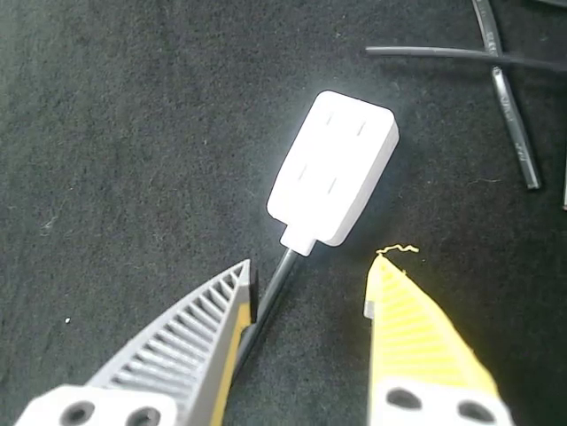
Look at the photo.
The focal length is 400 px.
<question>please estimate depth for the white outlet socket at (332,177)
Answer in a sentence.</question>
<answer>Along the camera's viewing axis, the white outlet socket at (332,177) is 13.6 centimetres out.</answer>
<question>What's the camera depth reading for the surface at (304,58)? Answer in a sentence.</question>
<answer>The camera's distance to the surface at (304,58) comes out to 17.1 centimetres.</answer>
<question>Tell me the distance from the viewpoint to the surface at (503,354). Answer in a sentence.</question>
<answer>From the viewpoint of this photo, the surface at (503,354) is 12.5 centimetres away.</answer>
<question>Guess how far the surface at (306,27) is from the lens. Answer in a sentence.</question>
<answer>In camera coordinates, the surface at (306,27) has a depth of 17.4 centimetres.</answer>
